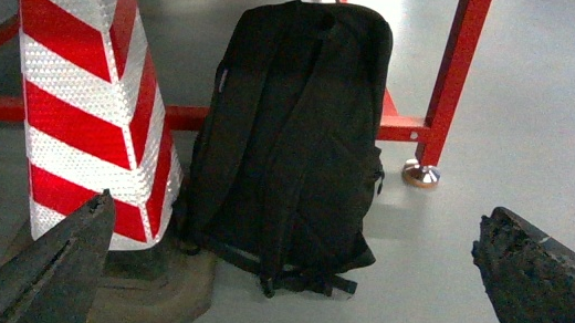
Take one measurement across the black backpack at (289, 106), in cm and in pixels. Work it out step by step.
Physical size ≈ 47.3 cm
Opposite edges: (270, 296), (300, 1)
Size in the image = √((300 − 270)² + (296 − 1)²) = 297 px
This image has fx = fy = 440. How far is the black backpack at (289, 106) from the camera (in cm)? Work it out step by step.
Distance from the camera = focal length × physical size / size in the image = 440 × 47.3 / 297 = 70.1 cm
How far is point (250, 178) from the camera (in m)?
0.704
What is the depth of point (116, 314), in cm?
67.2
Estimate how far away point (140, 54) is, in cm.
65.1
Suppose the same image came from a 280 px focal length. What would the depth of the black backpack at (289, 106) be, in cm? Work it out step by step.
Distance from the camera = focal length × physical size / size in the image = 280 × 47.3 / 297 = 44.6 cm
